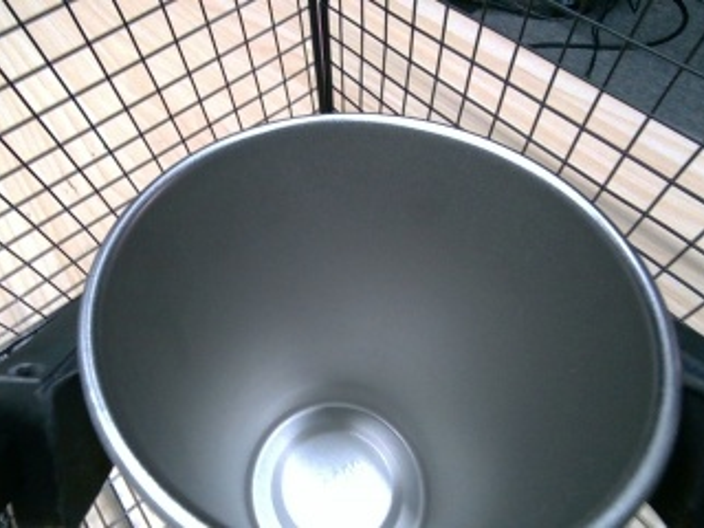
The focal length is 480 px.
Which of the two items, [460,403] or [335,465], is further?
[335,465]

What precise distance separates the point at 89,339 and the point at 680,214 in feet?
0.82

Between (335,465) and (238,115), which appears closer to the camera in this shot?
(335,465)

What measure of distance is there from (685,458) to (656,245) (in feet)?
0.58

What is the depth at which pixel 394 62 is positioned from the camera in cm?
28.4

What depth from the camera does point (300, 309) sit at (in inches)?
4.43

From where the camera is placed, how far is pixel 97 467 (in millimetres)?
71

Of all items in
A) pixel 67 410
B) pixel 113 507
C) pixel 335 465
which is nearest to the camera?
pixel 67 410

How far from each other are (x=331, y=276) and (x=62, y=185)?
20.9 centimetres

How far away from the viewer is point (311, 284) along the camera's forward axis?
4.28 inches

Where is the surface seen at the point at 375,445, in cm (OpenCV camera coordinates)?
(0.6, 4.9, 12.9)

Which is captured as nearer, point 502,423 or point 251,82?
point 502,423

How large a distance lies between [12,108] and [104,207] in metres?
0.11

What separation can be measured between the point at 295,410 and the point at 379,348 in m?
0.03

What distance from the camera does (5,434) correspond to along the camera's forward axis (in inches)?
2.29

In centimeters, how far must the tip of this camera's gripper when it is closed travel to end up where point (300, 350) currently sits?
2.1

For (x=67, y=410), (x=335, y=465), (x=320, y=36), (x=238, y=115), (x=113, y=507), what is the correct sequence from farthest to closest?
(x=238, y=115) → (x=320, y=36) → (x=113, y=507) → (x=335, y=465) → (x=67, y=410)

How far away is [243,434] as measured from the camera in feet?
0.37

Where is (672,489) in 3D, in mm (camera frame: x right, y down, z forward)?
(45, 32, 72)

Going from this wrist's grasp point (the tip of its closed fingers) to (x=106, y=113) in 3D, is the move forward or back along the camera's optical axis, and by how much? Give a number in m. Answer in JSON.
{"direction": "forward", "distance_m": 0.159}

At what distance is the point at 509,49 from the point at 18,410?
0.991 feet

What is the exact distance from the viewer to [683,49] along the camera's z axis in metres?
1.26

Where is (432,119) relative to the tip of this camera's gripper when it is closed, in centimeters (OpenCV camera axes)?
(4.6, -8.5, 15.4)

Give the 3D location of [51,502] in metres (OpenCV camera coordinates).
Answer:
(-0.041, 0.033, 0.062)

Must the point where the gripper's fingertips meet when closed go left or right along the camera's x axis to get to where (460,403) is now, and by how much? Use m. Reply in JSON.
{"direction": "right", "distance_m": 0.026}

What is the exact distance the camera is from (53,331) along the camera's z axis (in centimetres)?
6.8

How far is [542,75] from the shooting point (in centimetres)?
27.6
